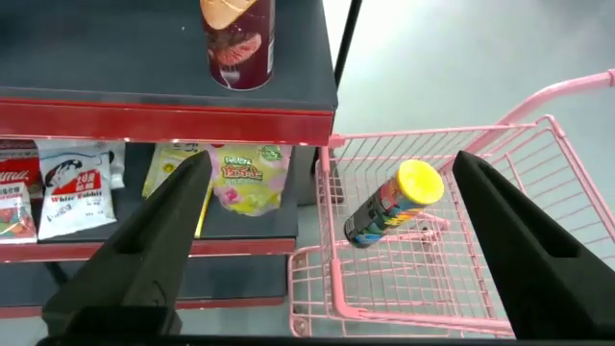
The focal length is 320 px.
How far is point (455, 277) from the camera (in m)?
1.167
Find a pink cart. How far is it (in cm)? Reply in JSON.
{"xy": [408, 287], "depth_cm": 113.5}
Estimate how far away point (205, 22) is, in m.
0.267
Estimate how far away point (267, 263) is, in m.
1.040
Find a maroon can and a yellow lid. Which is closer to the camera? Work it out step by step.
Maroon can: at (240, 19), depth ≈ 24.8 cm
Yellow lid: at (419, 179), depth ≈ 44.1 cm
Compare the depths: 24.8 < 44.1
Answer: maroon can
